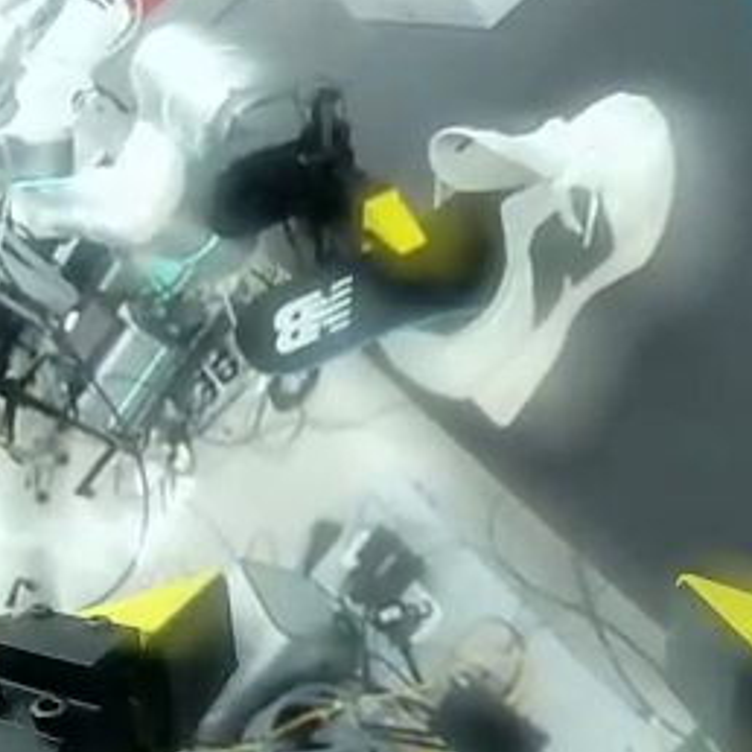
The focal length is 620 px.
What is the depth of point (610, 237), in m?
0.41
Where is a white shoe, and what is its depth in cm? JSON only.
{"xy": [590, 179], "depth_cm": 39.9}
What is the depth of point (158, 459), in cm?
199.9
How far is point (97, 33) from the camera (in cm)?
329.2
